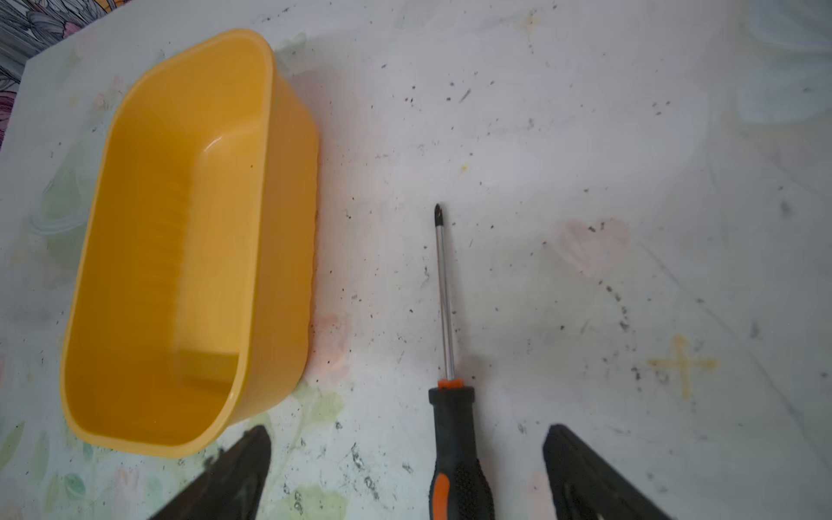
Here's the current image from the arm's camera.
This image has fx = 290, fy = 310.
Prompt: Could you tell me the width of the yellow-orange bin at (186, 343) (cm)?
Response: The yellow-orange bin at (186, 343): about 16.9 centimetres.

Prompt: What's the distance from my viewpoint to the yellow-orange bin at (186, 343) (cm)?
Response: 24.4 centimetres from the camera.

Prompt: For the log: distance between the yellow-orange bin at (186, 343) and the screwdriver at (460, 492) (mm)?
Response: My estimate is 240 millimetres.

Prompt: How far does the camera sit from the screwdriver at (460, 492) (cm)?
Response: Approximately 14.0 centimetres.

